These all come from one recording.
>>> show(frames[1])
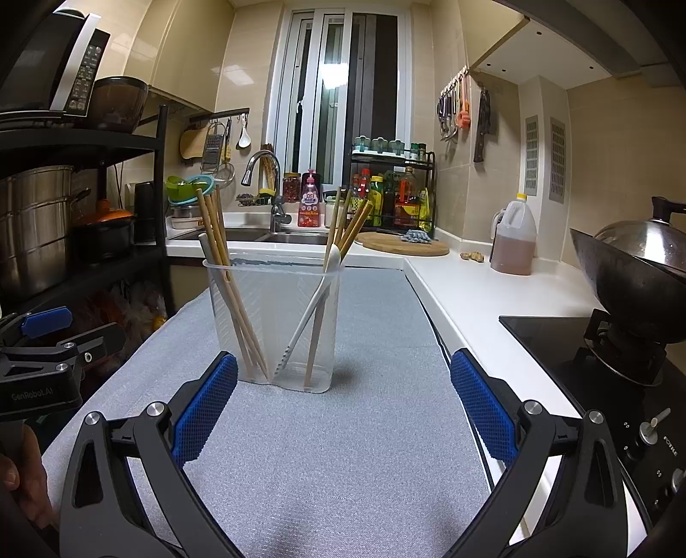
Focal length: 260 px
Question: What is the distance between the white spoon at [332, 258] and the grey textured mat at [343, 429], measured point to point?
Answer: 17.7 cm

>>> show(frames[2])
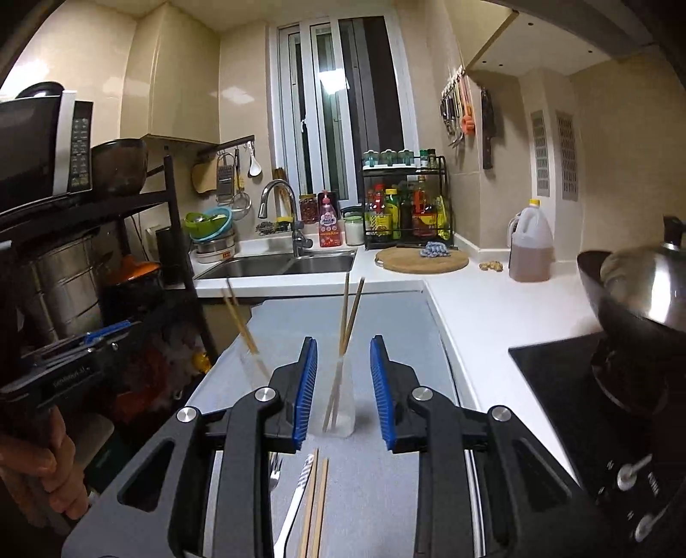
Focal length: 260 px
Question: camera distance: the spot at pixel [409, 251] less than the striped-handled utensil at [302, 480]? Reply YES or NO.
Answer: NO

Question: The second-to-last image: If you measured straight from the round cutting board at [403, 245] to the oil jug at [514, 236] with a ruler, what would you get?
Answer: 36.1 cm

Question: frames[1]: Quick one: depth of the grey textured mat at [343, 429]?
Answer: 24.3 cm

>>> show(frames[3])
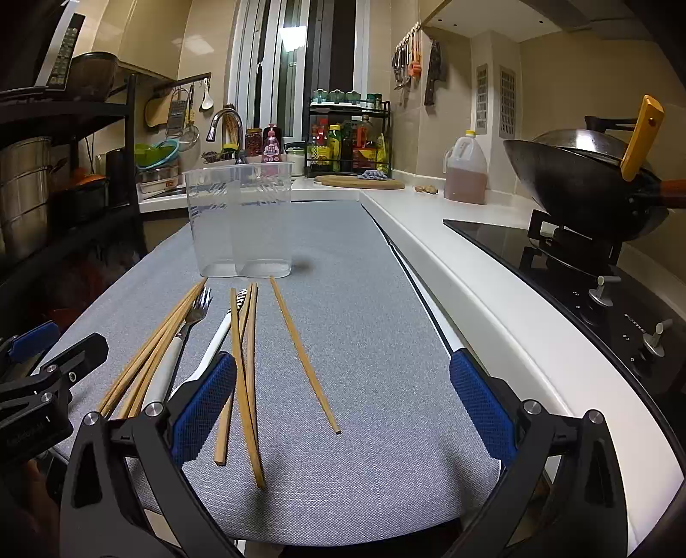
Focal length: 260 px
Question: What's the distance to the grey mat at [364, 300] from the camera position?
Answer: 30.3 cm

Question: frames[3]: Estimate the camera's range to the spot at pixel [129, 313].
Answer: 24.8 cm

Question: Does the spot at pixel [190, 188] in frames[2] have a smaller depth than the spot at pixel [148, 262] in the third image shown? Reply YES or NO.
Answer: NO

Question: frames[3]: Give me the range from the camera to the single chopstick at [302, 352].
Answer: 22.2 cm

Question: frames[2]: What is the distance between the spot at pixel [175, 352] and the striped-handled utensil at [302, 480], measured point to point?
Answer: 83.7 cm

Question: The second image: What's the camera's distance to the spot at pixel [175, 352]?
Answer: 84.7 cm

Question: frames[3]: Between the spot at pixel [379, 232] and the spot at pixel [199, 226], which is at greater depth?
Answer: The spot at pixel [379, 232]

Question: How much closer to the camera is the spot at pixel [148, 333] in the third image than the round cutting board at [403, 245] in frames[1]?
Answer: 61.3 cm

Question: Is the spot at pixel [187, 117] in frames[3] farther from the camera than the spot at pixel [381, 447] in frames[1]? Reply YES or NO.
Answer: YES

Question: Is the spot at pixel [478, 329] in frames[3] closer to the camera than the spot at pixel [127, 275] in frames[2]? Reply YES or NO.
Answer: YES

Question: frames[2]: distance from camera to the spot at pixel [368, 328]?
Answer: 61.6 cm

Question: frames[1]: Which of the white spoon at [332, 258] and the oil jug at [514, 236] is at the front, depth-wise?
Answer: The white spoon

